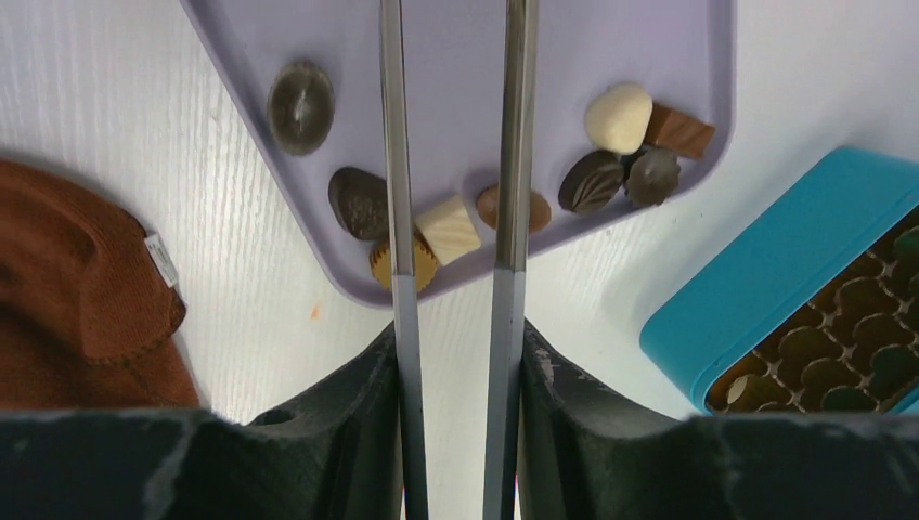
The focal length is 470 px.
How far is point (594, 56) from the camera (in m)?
0.217
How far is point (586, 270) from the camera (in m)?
0.275
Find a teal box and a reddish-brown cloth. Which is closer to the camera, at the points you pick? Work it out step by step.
Teal box: pixel (853, 195), depth ≈ 26.1 cm
Reddish-brown cloth: pixel (90, 308), depth ≈ 18.9 cm
Comparison: 18.9 < 26.1
Answer: reddish-brown cloth
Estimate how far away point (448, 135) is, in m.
0.216
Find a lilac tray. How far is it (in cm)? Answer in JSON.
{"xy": [652, 42], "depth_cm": 22.1}
